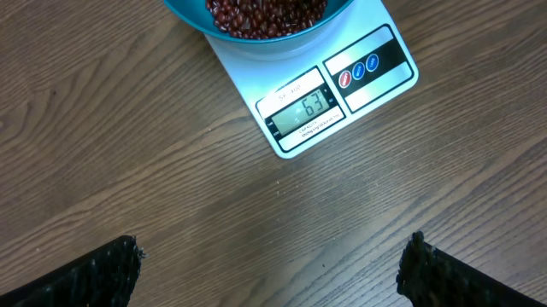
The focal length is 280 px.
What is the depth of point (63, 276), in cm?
6.4
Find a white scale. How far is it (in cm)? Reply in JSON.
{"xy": [308, 90], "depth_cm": 25.7}
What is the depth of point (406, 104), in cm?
27.0
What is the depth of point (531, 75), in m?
0.26
